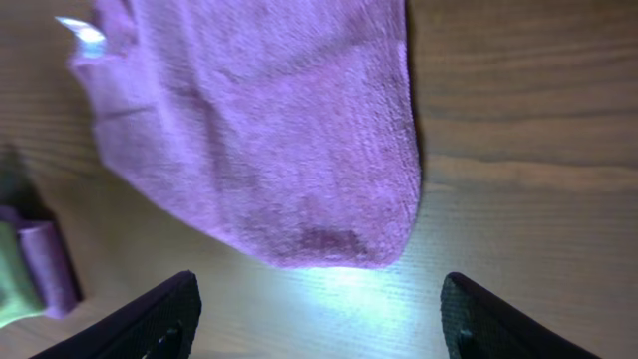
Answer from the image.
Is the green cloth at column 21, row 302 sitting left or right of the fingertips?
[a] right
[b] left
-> [b]
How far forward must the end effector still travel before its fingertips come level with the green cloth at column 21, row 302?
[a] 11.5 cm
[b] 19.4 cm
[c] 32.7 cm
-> [b]
